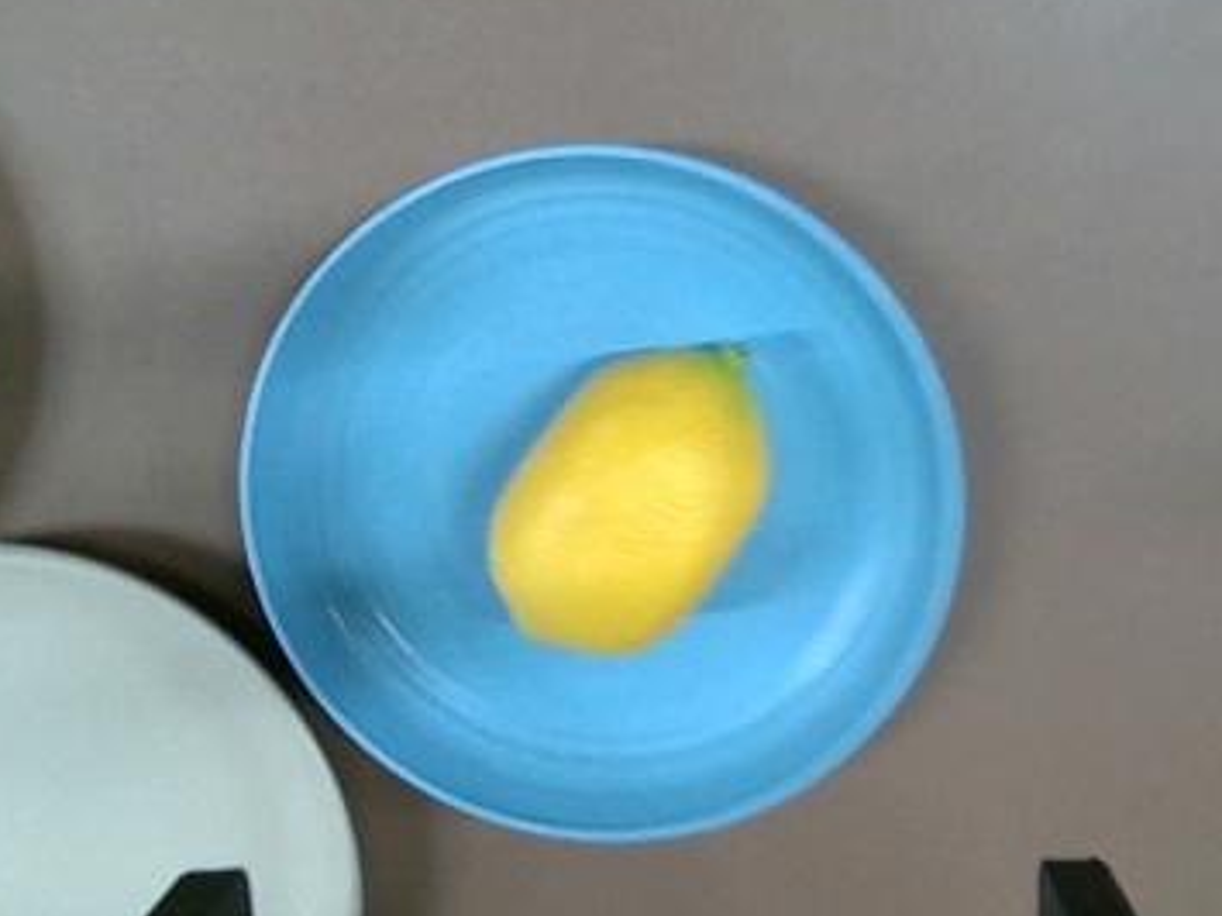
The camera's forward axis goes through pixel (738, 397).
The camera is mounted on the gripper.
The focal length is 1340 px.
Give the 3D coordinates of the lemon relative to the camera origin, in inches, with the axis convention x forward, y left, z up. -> (12.1, 0.9, -0.9)
